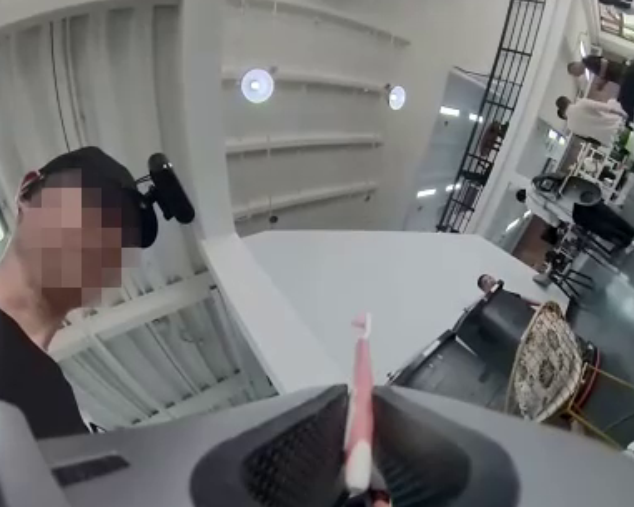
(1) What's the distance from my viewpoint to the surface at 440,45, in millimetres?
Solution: It's 4639 millimetres away.
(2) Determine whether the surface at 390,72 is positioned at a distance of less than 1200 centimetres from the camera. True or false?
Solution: true
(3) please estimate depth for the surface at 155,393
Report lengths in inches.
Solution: Roughly 92.3 inches.
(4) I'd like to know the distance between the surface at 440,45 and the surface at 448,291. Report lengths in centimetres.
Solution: Roughly 604.1 centimetres in a straight line.
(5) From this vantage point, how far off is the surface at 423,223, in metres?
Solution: Roughly 7.402 metres from the viewpoint.
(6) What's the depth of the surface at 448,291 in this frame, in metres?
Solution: About 2.440 metres from the camera.
